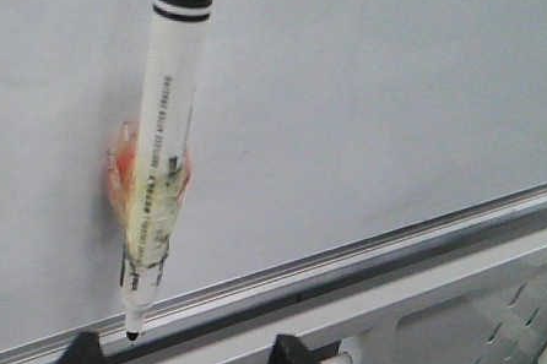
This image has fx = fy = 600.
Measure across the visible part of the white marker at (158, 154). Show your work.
Real span ≈ 1.5 cm
Edges: (137, 152), (185, 158)
Span in pixels = √((185 − 137)² + (158 − 152)²) = 48 px
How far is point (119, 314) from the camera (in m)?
0.26
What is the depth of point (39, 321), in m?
0.24
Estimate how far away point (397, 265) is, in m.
0.33
